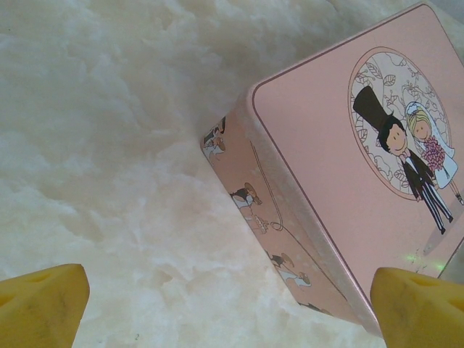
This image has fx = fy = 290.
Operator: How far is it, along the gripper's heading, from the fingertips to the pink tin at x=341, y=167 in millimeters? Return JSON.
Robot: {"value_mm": 92}
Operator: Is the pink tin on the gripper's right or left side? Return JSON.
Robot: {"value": "right"}
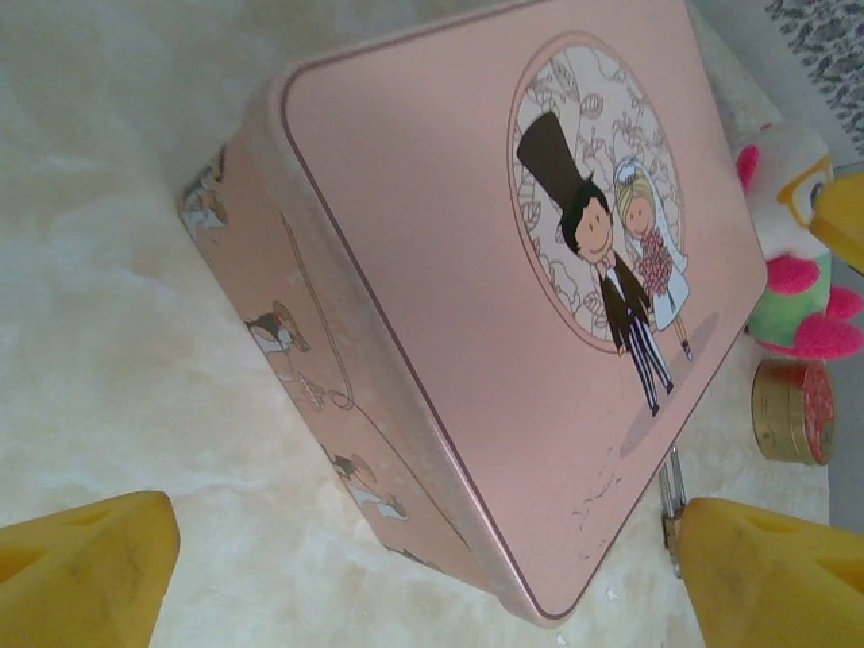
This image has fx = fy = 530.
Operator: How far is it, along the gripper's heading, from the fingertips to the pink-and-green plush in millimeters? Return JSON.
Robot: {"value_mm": 318}
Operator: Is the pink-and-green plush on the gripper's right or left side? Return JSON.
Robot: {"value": "right"}
